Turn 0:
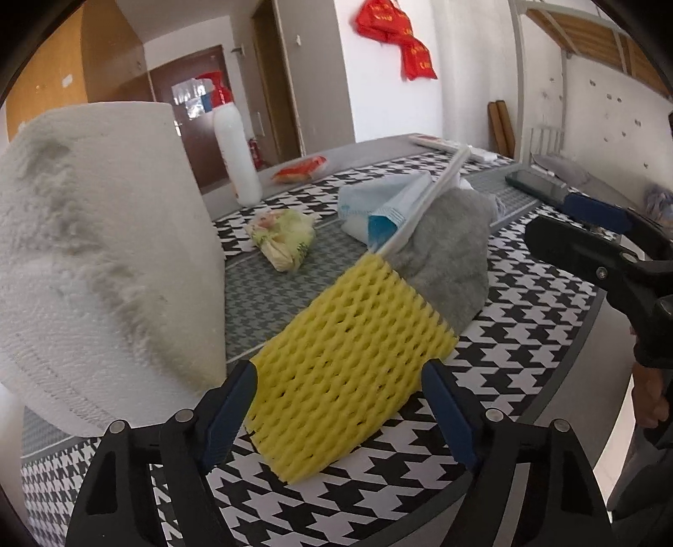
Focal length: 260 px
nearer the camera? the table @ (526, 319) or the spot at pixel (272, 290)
Measured from the camera, the closer of the table @ (526, 319) and the spot at pixel (272, 290) is the table @ (526, 319).

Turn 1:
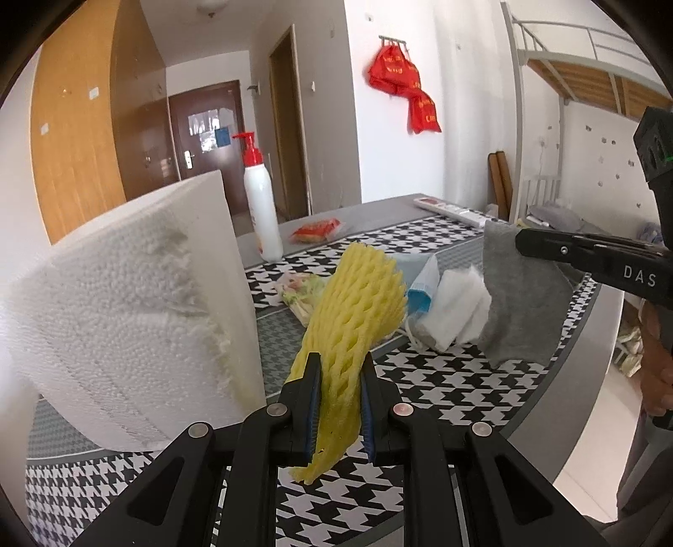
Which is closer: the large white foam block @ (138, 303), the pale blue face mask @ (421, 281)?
Between the large white foam block @ (138, 303) and the pale blue face mask @ (421, 281), the lens is nearest to the large white foam block.

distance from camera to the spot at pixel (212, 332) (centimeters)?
The camera's distance to the spot at pixel (212, 332) comes out to 10.9 centimetres.

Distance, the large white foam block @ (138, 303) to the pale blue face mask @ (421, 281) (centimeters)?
Taking depth into account, the large white foam block @ (138, 303) and the pale blue face mask @ (421, 281) are 19.8 centimetres apart.

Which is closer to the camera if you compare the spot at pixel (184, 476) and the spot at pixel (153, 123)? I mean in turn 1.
For the spot at pixel (184, 476) versus the spot at pixel (153, 123), closer to the camera is the spot at pixel (184, 476).

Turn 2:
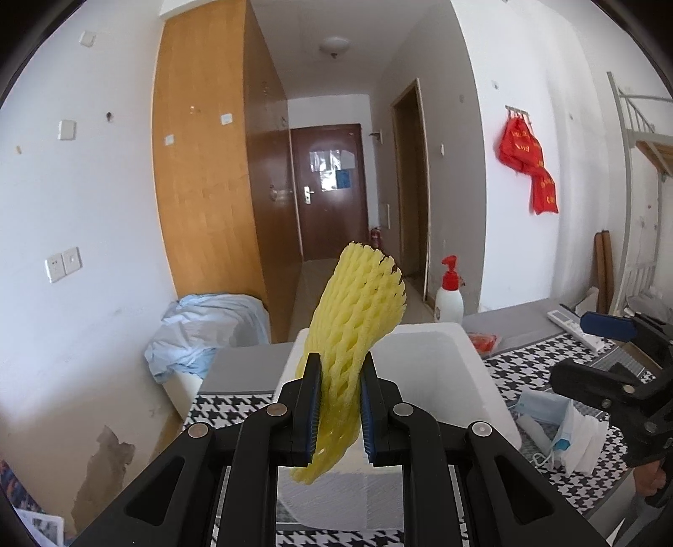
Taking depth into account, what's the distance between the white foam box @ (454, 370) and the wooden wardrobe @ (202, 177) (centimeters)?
distance from the white foam box @ (454, 370) to the wooden wardrobe @ (202, 177) is roughly 141.8 centimetres

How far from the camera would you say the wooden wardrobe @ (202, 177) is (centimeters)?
The camera's distance to the wooden wardrobe @ (202, 177) comes out to 114.1 centimetres.

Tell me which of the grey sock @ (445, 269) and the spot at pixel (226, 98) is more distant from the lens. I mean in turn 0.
Measured from the camera, the farther of the grey sock @ (445, 269) and the spot at pixel (226, 98) is the spot at pixel (226, 98).

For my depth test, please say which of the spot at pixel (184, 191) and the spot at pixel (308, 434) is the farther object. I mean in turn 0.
Between the spot at pixel (184, 191) and the spot at pixel (308, 434), the greater distance from the camera belongs to the spot at pixel (184, 191).

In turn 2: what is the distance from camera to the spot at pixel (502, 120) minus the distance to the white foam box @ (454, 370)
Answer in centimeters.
The spot at pixel (502, 120) is farther from the camera than the white foam box @ (454, 370) by 79.8 centimetres.

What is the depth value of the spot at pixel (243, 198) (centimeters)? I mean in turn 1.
The spot at pixel (243, 198) sits 346.6 centimetres from the camera.

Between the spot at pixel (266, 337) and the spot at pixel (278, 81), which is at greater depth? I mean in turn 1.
Comparing the spot at pixel (266, 337) with the spot at pixel (278, 81), the object at greater depth is the spot at pixel (278, 81).

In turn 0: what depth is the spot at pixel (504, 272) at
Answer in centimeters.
The spot at pixel (504, 272) is at a depth of 17.3 centimetres.

